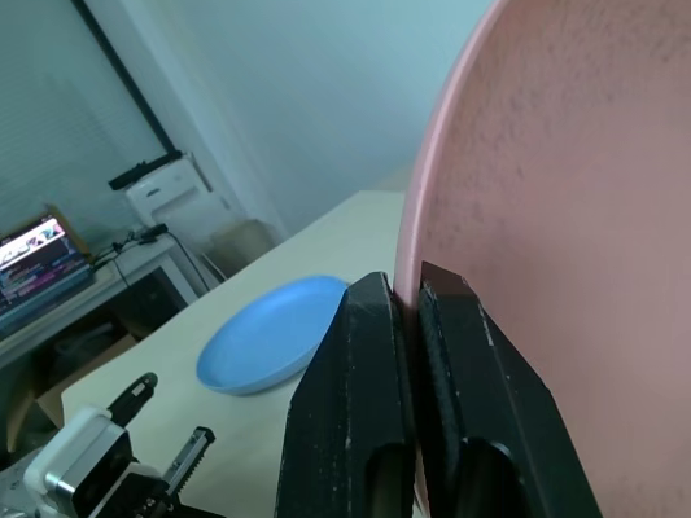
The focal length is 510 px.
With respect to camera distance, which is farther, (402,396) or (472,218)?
(472,218)

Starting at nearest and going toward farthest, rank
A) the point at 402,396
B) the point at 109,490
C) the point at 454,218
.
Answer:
the point at 402,396
the point at 454,218
the point at 109,490

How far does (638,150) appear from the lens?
13.8cm

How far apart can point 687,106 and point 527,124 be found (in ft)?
0.212

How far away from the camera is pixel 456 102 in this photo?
89 mm

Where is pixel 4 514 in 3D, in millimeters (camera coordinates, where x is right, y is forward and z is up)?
(-193, 291, -145)

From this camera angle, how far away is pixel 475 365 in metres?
0.067

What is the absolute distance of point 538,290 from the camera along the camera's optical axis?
0.121 metres

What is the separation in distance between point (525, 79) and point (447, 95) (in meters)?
0.039

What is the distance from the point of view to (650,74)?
0.452 ft

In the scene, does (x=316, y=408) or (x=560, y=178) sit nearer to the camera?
(x=316, y=408)

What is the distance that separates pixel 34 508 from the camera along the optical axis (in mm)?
287

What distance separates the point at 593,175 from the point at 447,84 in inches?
2.44

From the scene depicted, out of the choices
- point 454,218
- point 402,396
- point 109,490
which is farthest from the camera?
point 109,490

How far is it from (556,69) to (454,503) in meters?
0.103

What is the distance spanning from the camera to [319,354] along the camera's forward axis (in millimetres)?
71

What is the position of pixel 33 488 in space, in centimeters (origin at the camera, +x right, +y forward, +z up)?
(-14.9, 24.5, -11.0)

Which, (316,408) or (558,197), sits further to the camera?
(558,197)

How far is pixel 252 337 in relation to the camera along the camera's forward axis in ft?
2.058

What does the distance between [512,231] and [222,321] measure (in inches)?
25.79

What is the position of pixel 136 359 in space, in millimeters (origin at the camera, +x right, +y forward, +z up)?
(-310, 763, -149)

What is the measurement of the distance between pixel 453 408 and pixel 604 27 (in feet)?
0.369

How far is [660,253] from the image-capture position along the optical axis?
0.456ft
